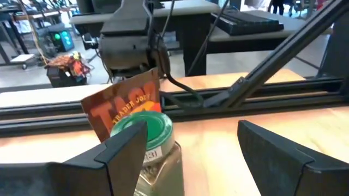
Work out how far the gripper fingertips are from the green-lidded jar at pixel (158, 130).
The separation between the fingertips and the green-lidded jar at pixel (158, 130) measures 0.025 meters.
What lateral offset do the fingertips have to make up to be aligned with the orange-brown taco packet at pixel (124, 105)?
Relative to the jaws, the side-to-side position of the orange-brown taco packet at pixel (124, 105) is 0.058 meters to the left.
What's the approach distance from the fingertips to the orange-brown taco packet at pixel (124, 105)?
Only counting the approach direction, the orange-brown taco packet at pixel (124, 105) is forward of the fingertip plane by 0.055 meters.
